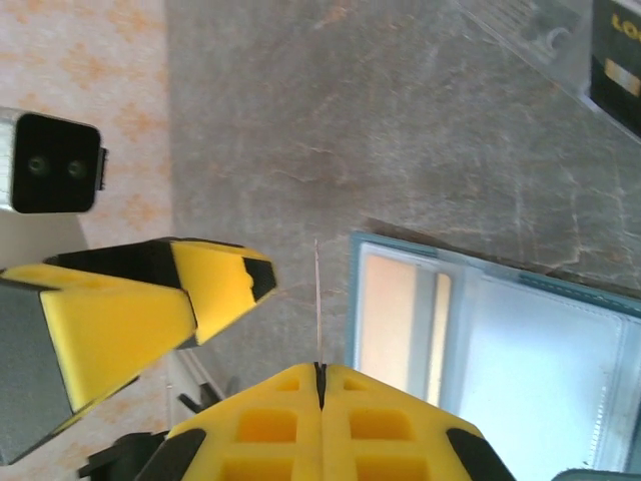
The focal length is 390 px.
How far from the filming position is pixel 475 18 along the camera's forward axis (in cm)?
16.6

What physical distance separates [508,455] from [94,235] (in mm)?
608

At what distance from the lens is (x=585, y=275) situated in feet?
0.47

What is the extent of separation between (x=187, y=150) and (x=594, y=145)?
0.46 metres

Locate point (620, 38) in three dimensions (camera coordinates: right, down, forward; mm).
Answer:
(72, -48, 94)

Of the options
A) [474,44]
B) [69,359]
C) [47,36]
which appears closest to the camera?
[69,359]

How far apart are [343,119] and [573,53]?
132mm

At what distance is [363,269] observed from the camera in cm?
22.3

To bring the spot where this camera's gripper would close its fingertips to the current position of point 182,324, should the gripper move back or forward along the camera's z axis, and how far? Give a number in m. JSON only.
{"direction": "forward", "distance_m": 0.029}

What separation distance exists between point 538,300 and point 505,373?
0.04 meters

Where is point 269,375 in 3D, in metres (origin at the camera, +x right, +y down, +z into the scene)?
(-0.052, 0.131, 0.370)

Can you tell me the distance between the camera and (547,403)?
0.492 feet

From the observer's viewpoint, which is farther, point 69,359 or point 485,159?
point 485,159

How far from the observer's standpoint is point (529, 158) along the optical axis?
0.506ft

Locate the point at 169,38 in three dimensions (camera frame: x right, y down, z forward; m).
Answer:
(-0.202, -0.259, 0.507)

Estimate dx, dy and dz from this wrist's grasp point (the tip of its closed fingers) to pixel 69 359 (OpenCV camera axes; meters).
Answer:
(-0.071, -0.002, 0.013)

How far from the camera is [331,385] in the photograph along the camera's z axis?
3.11 inches

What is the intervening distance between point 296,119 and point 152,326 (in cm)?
20.5

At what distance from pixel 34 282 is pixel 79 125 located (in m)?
0.09

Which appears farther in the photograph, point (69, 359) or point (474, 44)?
point (474, 44)

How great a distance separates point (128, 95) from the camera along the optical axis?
565 millimetres

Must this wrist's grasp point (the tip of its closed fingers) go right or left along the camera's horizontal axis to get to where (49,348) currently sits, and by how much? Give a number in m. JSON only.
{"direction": "left", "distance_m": 0.077}

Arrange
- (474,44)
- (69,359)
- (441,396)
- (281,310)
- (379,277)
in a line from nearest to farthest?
(69,359) < (474,44) < (441,396) < (379,277) < (281,310)

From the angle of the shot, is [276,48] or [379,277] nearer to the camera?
[379,277]

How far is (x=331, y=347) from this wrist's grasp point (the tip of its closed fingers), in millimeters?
194

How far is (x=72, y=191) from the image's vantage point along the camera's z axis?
0.590 ft

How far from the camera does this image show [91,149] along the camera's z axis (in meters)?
0.19
